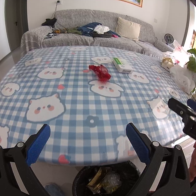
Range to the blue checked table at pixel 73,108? 21.7 centimetres
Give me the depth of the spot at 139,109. 24.6 centimetres
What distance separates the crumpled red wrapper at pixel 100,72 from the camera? 30.3 centimetres
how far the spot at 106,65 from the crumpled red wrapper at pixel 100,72 10.5 centimetres
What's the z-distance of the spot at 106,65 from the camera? 38.7 centimetres
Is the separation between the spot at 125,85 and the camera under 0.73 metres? yes
